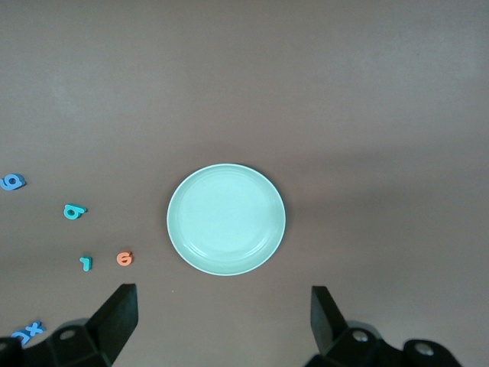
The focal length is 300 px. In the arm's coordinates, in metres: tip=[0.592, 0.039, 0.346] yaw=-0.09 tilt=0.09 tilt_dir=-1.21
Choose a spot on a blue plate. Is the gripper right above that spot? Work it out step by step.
Blue plate: pixel (226, 214)
Where the gripper would land: (229, 180)
Gap right in the image ≈ -0.007 m
Gap up in the image ≈ -0.061 m
Image right, in the arm's axes = (cos(yaw), sin(yaw)) = (cos(-0.09), sin(-0.09)) = (0.996, -0.090)
Image up, in the arm's axes = (-sin(yaw), cos(yaw)) = (0.090, 0.996)
Move = gap right × image right + gap up × image up = -0.007 × (0.996, -0.090) + (-0.061) × (0.090, 0.996) = (-0.012, -0.060) m
Goal = tip + move = (0.592, 0.039) + (-0.012, -0.060) = (0.580, -0.021) m
Distance to move = √((-0.012)² + (-0.060)²) = 0.061 m
Lined up (within 0.02 m)? 0.061 ≥ 0.02, so no
